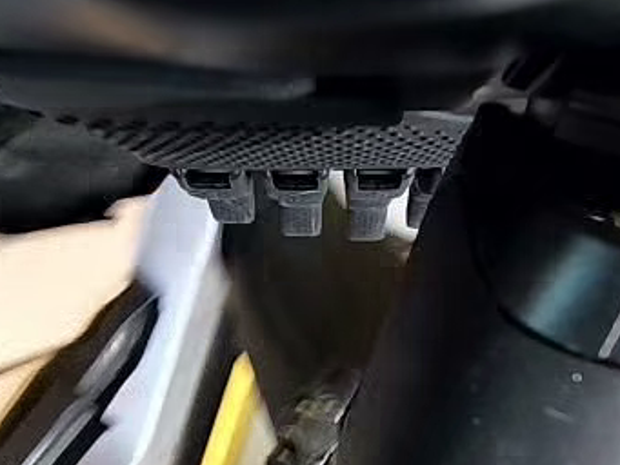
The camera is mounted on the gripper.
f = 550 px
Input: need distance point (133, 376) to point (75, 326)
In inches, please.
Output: 6.6 in
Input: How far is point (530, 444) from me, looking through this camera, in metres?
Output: 0.063 m
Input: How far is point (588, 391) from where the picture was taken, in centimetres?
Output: 5.8 cm
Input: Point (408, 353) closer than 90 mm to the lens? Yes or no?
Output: yes
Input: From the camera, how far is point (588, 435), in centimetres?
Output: 6.0 cm
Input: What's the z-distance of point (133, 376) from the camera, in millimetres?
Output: 765 mm
